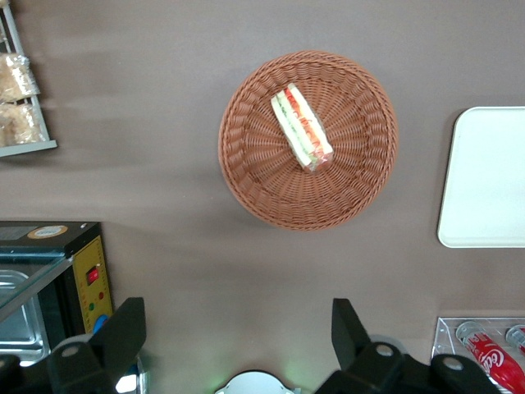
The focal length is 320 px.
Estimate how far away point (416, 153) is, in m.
0.577
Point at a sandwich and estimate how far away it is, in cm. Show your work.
Location: (301, 126)
Edges: (285, 135), (318, 119)
Size in the image = sqrt((318 - 285)^2 + (135 - 119)^2) = 37 px
True size: about 5.3 cm
Depth = focal length * true size / size in the image = 320 * 5.3 / 37 = 45.8 cm
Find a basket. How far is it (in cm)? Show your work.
Location: (247, 164)
Edges: (218, 140), (397, 140)
Size in the image = 397 - 218 = 179 px
True size: about 29.2 cm
Depth = focal length * true size / size in the image = 320 * 29.2 / 179 = 52.2 cm
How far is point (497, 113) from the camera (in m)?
0.553
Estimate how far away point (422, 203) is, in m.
0.604
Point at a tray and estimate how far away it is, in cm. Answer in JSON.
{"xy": [484, 176], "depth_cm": 58.5}
